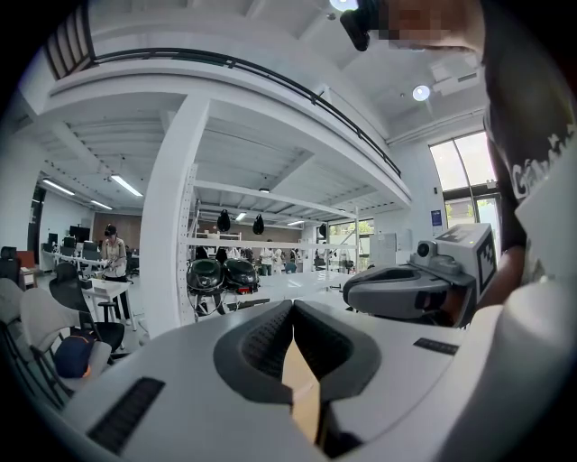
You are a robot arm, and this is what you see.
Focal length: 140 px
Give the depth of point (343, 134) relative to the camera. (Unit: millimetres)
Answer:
1565
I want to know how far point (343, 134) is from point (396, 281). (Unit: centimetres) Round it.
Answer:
208
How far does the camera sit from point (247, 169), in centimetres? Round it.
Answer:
243
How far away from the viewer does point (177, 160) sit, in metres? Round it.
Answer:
0.69
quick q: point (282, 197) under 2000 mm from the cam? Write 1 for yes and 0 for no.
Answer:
1
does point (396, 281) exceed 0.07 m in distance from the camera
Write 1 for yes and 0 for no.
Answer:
1
